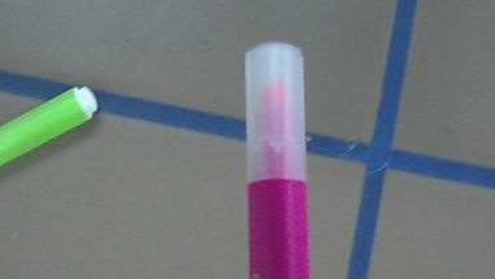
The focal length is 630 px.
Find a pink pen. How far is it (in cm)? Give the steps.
Location: (275, 64)
Opposite edges: (250, 273), (309, 271)
Apparent span = √((309 − 250)² + (273 − 271)²) = 59 px
Real span ≈ 1.5 cm
Depth = focal length × real span / apparent span = 630 × 1.5 / 59 = 16.0 cm
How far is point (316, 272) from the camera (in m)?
0.29
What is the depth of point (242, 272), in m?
0.29
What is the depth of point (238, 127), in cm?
29.5
